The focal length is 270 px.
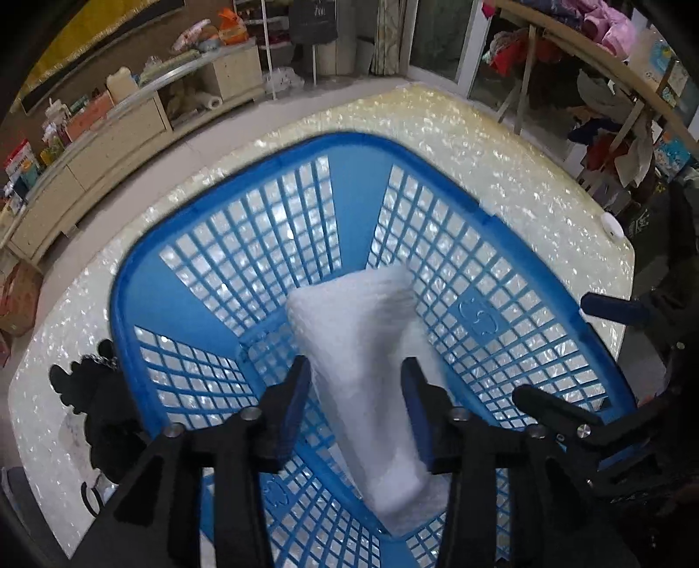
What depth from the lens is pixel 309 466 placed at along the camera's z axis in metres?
0.170

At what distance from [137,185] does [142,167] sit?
0.158m

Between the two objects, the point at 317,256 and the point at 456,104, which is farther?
the point at 456,104

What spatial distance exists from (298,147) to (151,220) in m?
0.284

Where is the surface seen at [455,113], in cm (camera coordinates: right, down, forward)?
(19.7, -34.8, 40.8)

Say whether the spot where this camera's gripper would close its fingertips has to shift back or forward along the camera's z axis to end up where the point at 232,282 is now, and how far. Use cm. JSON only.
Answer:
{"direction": "forward", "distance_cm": 3.7}

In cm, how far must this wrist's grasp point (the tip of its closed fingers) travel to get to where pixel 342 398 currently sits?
1.9

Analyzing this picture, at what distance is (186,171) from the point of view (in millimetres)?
944

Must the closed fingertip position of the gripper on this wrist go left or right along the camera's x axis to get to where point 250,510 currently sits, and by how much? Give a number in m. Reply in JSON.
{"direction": "left", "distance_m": 0.022}

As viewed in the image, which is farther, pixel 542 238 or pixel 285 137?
pixel 285 137

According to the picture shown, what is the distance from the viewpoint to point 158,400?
0.274 feet

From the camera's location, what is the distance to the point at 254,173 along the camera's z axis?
0.127 meters

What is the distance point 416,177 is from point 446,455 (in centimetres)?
13.2

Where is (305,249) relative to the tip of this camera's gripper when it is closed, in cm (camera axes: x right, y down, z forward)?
(-3.5, -6.7, 6.3)

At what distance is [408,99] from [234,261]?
481 millimetres

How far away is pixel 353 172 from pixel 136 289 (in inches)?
5.49

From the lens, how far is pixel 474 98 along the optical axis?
1.349m

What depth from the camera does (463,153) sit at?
0.345 meters

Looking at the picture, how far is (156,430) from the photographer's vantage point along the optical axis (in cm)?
7.3

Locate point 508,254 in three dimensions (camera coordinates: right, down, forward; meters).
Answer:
(0.074, -0.018, 0.112)

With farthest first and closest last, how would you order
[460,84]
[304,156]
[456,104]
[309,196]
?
[460,84] → [456,104] → [309,196] → [304,156]

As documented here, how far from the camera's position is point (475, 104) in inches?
52.06

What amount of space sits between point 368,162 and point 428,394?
0.427 feet

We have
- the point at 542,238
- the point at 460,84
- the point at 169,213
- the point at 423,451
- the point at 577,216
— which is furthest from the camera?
the point at 460,84

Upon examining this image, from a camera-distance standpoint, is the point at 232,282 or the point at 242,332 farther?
the point at 242,332

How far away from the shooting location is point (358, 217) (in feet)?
0.607

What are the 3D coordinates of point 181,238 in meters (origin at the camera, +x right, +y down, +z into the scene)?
(-0.091, -0.029, 0.119)
